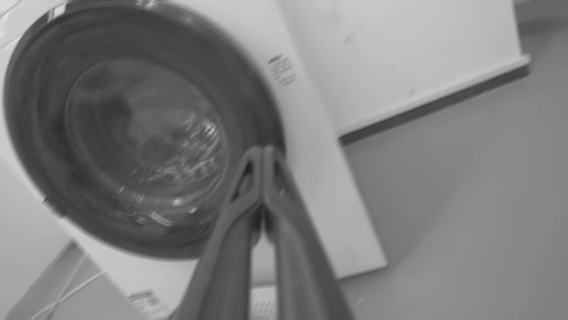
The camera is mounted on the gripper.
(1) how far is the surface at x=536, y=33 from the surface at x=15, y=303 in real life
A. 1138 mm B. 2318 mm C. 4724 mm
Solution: B.
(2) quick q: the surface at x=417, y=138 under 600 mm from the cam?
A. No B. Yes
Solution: A.
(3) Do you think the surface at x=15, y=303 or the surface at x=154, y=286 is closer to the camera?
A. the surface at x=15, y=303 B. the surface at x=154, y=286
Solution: B.
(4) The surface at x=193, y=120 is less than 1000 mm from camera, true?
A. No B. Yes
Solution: B.
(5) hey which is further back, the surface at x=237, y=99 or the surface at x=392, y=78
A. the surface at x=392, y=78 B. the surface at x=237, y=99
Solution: A.
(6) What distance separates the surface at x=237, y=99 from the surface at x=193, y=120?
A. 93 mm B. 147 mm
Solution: B.
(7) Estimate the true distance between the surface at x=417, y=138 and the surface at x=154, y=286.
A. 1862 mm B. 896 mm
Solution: B.
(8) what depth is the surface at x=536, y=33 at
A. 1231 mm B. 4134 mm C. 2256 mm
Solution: A.
